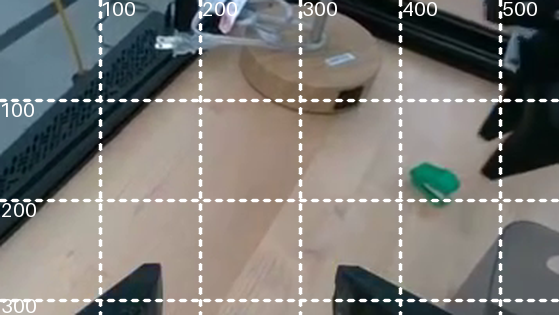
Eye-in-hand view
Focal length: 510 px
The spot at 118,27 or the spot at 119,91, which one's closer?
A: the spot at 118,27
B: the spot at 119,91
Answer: B
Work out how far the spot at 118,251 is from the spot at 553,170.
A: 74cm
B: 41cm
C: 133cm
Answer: B
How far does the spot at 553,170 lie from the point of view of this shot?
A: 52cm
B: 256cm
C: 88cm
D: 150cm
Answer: A
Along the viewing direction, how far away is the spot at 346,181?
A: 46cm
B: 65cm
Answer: A
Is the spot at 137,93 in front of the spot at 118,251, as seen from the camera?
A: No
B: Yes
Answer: A
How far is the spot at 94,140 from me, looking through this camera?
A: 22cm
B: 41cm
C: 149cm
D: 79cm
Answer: B
